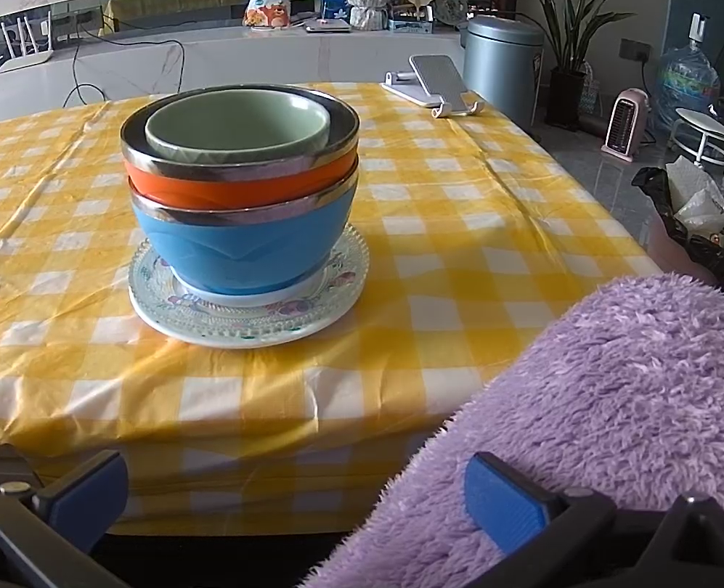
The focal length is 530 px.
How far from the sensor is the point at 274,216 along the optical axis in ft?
0.833

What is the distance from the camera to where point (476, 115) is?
2.178ft

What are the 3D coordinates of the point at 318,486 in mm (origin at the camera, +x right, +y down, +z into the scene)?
(-23, 109, 295)

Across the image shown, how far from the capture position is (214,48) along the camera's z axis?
1585 mm

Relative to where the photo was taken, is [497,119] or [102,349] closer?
[102,349]

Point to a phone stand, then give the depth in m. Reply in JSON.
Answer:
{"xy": [441, 86], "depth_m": 0.655}

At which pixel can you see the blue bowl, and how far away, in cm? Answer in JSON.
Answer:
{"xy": [242, 250], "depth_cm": 26.3}

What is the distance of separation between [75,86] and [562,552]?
1913 millimetres

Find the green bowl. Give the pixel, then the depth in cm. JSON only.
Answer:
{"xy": [236, 127], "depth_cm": 30.7}

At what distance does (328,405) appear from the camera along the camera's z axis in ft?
0.908

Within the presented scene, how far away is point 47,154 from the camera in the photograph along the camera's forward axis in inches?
21.22

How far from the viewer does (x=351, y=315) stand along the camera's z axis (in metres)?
0.320

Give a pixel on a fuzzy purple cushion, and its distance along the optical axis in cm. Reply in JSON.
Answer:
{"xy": [633, 406], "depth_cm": 14.7}

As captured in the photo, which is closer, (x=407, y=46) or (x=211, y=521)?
(x=211, y=521)

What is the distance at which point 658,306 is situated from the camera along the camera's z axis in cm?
18.4

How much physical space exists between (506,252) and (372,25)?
1.608 metres

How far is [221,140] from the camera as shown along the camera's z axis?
30.0 centimetres

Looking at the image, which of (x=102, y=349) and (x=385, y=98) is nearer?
(x=102, y=349)

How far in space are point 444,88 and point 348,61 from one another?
1169mm

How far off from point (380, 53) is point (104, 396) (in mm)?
1690

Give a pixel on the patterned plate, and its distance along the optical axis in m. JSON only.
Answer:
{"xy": [247, 305], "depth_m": 0.301}

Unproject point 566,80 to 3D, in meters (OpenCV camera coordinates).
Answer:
(0.793, -0.810, 1.860)

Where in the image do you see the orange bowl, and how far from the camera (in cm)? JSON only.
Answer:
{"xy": [234, 187], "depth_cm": 24.1}
